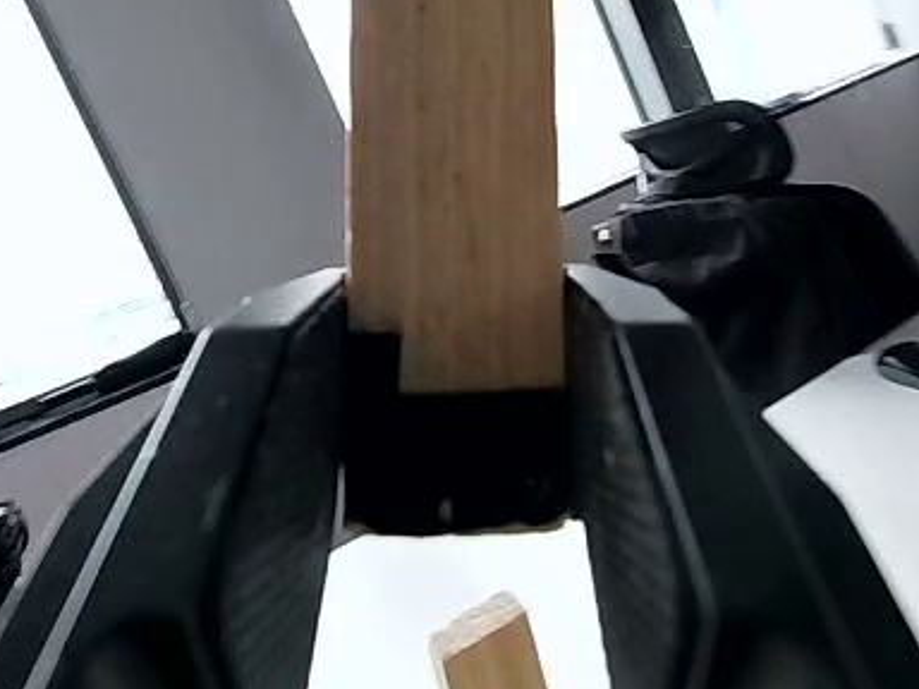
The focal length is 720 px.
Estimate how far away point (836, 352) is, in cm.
91.0
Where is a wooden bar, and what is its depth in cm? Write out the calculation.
Pixel: (455, 163)
Edge pixels: (351, 9), (548, 9)
Apparent size = 548 - 351 = 197 px
True size ~ 2.5 cm
Depth = focal length * true size / apparent size = 720 * 2.5 / 197 = 9.1 cm
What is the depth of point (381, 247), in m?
0.090
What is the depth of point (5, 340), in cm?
140.6
